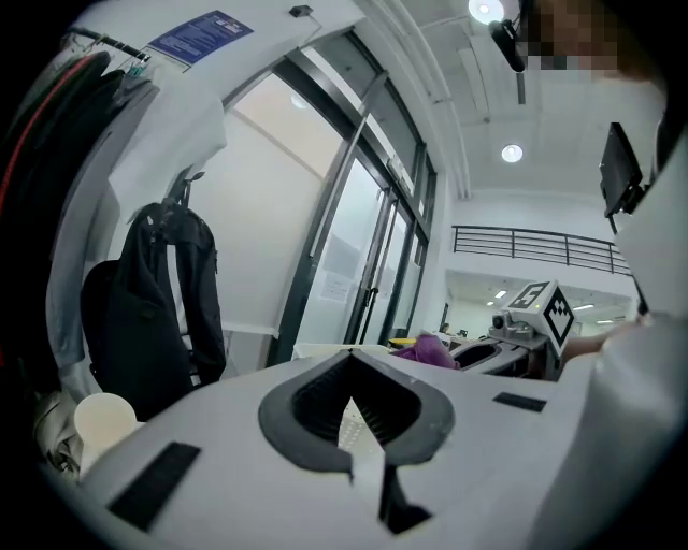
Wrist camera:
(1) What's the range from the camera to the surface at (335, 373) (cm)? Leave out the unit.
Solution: 8.4
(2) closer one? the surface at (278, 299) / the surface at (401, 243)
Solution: surface at (278, 299)
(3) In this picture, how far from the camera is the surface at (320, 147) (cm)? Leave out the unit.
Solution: 114.4
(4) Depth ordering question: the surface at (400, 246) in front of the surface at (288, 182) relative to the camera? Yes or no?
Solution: No
